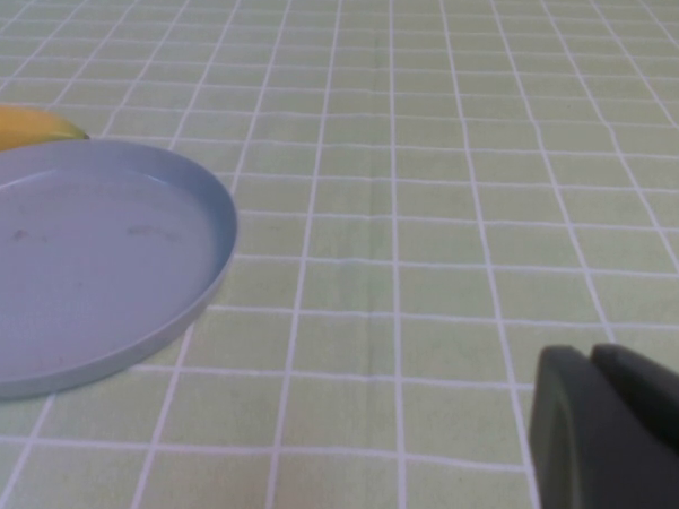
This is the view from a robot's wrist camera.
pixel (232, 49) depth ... 628 millimetres
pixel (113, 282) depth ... 352 millimetres
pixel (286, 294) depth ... 361 millimetres
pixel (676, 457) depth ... 82 millimetres
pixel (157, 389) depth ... 307 millimetres
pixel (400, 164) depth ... 473 millimetres
